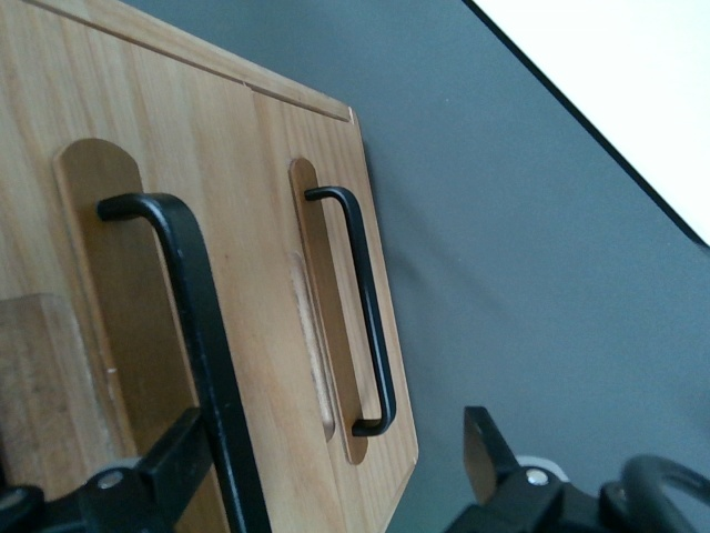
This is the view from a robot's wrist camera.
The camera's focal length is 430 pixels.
How far in front of the tool tip does the handle at column 363, row 428 sit along the gripper's axis, ignoring sideways offset? In cm, please. Roughly is fine. Tell me briefly. Roughly 13 cm ahead of the tips.
How much do the fingers need to go left or right to get in line with the handle at column 363, row 428? In cm, please. Roughly is fine. Tell me briefly. Approximately 1 cm to the right.
My hand camera: how far up or down to the handle at column 363, row 428 from my aim? In cm, please. Roughly is fine. Tell me briefly. Shift 8 cm down to line up.
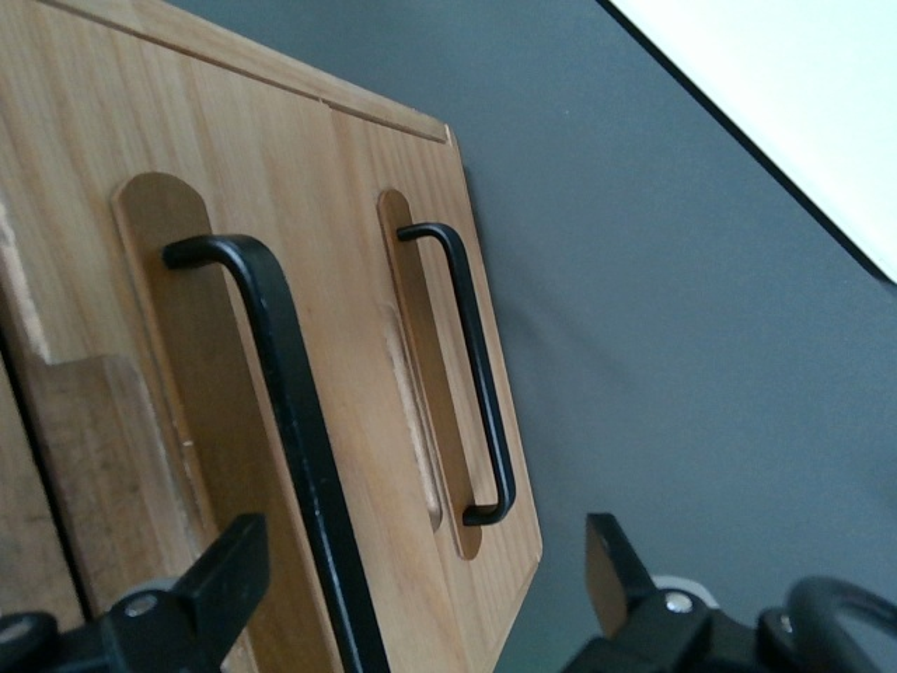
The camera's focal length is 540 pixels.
How far in front of the tool tip does the handle at column 478, row 515 sit along the gripper's axis, ignoring sideways offset? In cm, please. Roughly is fine. Tell me briefly. Roughly 15 cm ahead of the tips.
How much do the fingers need to go left or right to get in line with the handle at column 478, row 515? In cm, please. Roughly is fine. Tell me briefly. Approximately 2 cm to the right.
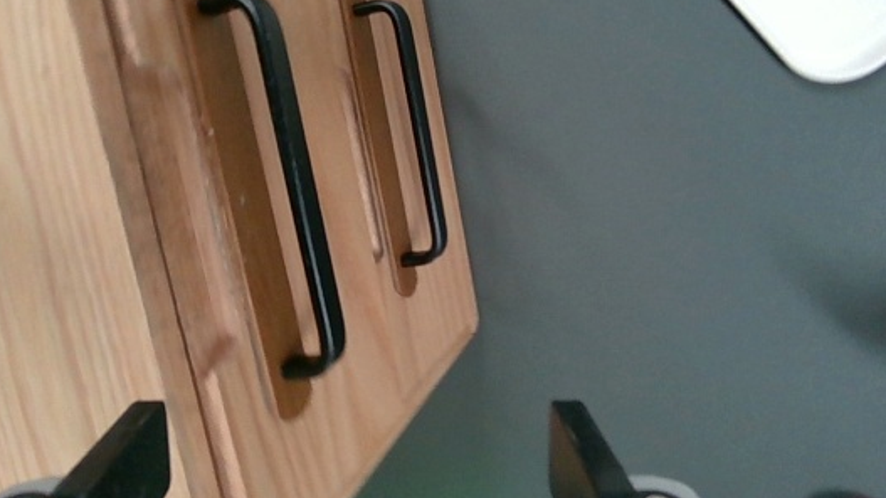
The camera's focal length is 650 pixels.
How far in front of the tool tip does the handle at column 301, row 365 sit along the gripper's axis, ignoring sideways offset? In cm, please. Roughly is fine. Tell me briefly. Roughly 13 cm ahead of the tips.
How much do the fingers need to go left or right to get in line with the handle at column 301, row 365? In cm, please. Roughly is fine. Tell me briefly. Approximately 3 cm to the left.
